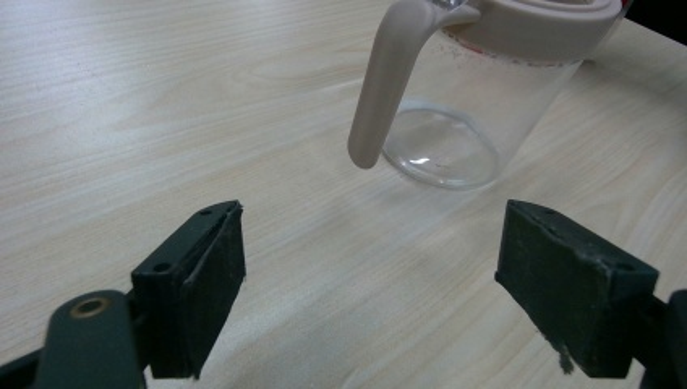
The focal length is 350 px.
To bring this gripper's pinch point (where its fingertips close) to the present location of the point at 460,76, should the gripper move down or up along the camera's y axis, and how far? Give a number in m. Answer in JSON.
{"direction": "up", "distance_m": 0.054}

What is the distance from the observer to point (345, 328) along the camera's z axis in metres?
0.13

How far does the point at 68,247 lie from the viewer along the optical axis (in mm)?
136

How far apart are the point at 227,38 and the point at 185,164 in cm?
12.9

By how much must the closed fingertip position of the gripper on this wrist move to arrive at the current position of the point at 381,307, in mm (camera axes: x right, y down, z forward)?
(6, 38, 28)

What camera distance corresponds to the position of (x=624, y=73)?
1.074 ft

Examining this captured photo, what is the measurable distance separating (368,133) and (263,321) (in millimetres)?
83

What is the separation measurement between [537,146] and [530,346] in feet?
0.46

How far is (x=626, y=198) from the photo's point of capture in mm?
211

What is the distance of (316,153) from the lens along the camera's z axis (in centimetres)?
19.3

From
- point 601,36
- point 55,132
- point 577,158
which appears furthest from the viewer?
point 577,158

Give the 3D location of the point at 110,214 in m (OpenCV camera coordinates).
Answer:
(-0.099, 0.008, 0.148)

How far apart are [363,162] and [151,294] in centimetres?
10.5

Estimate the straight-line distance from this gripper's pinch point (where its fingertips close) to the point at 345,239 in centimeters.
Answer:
4.9

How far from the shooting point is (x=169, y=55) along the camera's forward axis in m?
0.23

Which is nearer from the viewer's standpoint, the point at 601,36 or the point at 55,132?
the point at 601,36

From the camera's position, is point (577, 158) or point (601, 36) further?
point (577, 158)

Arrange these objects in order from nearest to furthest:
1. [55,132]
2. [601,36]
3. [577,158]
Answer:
[601,36] → [55,132] → [577,158]

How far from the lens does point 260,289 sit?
0.14 meters

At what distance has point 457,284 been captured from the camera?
0.15 meters

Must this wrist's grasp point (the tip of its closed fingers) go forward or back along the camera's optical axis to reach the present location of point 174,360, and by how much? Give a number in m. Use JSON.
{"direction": "back", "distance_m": 0.050}

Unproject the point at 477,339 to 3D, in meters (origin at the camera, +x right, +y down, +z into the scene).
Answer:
(0.053, 0.058, 0.139)

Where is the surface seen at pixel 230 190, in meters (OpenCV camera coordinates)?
(-0.054, -0.002, 0.167)

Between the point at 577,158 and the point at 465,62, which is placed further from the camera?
the point at 577,158

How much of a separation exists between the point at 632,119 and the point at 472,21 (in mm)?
243

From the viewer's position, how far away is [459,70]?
0.14 meters

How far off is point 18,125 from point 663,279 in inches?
12.92
